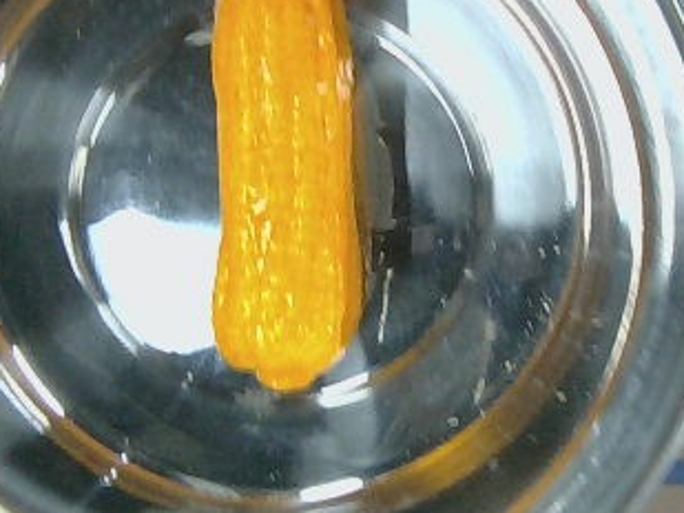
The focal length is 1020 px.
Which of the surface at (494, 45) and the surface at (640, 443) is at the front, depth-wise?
The surface at (640, 443).
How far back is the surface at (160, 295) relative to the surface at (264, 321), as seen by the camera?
About 1.8 inches.
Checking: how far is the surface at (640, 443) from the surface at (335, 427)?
Close to 4.9 inches.
